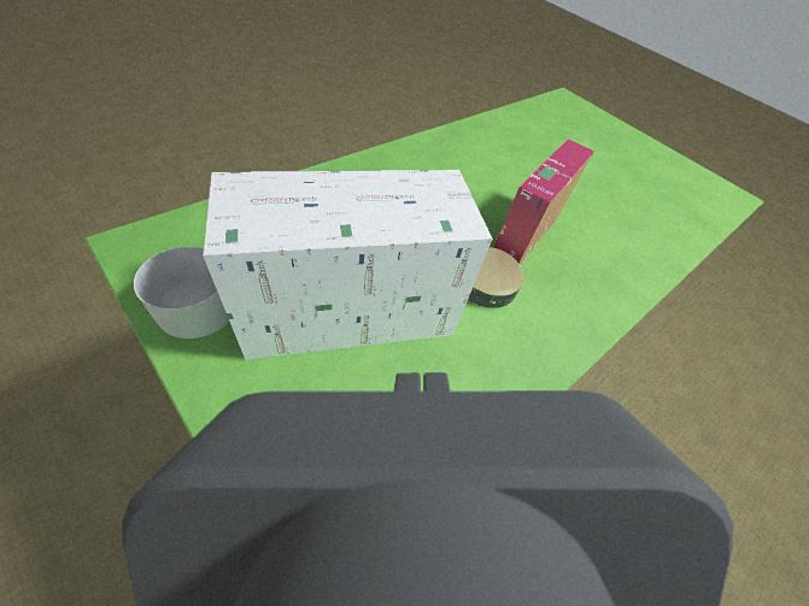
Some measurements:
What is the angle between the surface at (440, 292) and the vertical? 0°
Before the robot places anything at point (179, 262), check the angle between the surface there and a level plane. 89°
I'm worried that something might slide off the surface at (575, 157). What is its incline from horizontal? 0°
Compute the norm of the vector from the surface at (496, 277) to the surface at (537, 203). 10 centimetres
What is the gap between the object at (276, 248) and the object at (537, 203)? 9 centimetres
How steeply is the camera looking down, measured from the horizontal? 51°
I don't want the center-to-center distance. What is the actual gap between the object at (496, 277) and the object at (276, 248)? 3 centimetres
